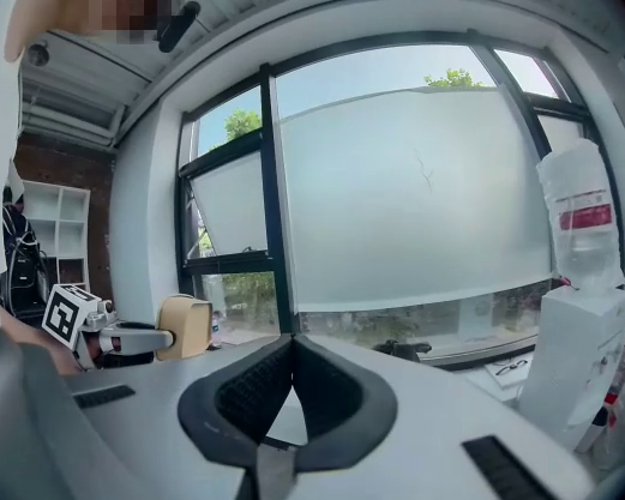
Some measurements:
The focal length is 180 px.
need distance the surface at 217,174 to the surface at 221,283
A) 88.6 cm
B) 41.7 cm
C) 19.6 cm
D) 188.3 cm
A)
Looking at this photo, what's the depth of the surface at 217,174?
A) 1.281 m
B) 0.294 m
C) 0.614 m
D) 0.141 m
A)
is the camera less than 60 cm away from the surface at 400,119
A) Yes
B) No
B)
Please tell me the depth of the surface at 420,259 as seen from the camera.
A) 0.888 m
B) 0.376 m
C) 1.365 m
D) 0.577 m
A)
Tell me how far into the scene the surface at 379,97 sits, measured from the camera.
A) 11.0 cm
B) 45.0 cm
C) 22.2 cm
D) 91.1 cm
D)
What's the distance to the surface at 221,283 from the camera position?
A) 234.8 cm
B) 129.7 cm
B)
